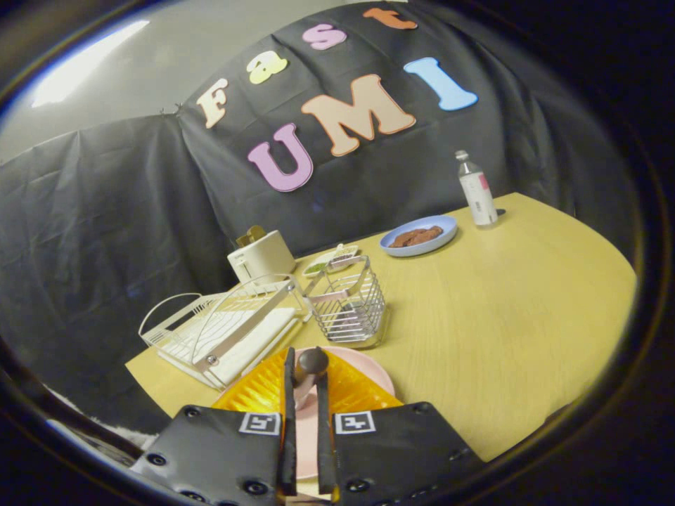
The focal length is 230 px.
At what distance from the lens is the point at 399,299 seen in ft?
1.125

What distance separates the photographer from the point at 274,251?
0.703 metres

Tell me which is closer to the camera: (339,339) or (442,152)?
(339,339)

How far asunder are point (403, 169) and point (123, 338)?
150.2 cm

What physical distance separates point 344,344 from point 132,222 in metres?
1.234

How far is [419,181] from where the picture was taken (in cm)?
75.6

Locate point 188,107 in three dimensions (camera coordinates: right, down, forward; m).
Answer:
(-0.906, -1.113, 0.954)

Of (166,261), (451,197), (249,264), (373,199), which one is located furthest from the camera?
(166,261)

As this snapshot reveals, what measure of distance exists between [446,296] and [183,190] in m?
1.379

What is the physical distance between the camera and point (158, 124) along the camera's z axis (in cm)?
95.0

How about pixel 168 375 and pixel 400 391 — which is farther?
pixel 168 375

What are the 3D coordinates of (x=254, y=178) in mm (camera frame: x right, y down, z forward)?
(-390, -420, 1015)

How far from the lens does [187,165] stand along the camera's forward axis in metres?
1.095

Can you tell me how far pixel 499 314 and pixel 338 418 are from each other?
237 millimetres

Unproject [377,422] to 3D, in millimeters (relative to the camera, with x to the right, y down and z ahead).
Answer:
(16, 66, 57)

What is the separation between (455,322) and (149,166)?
5.109 feet

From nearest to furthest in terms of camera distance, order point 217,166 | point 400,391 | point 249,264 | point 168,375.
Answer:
point 400,391
point 168,375
point 249,264
point 217,166

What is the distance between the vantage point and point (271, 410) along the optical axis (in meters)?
0.069

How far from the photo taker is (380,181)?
32.14 inches

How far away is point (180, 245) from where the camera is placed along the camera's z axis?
101.4 cm

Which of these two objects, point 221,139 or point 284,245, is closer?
point 284,245

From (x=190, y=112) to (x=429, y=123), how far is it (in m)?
1.367

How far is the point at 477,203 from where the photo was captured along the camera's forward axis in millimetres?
419
